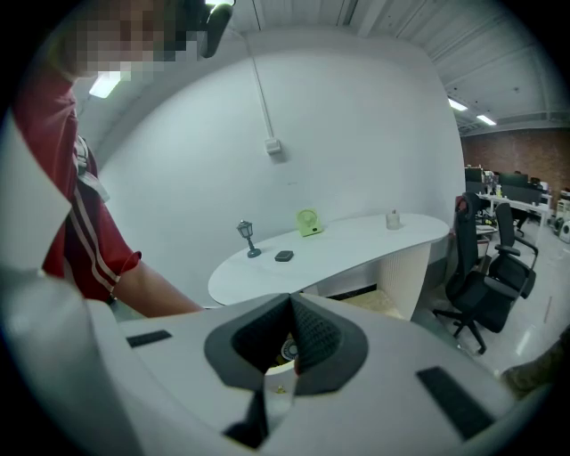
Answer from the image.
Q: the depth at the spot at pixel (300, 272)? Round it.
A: 19 in
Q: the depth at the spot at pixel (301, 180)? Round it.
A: 34 in
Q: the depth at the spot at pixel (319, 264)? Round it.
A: 20 in
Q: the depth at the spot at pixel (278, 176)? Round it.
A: 34 in
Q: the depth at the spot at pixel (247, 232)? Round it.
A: 26 in
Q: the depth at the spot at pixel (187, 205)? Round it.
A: 37 in
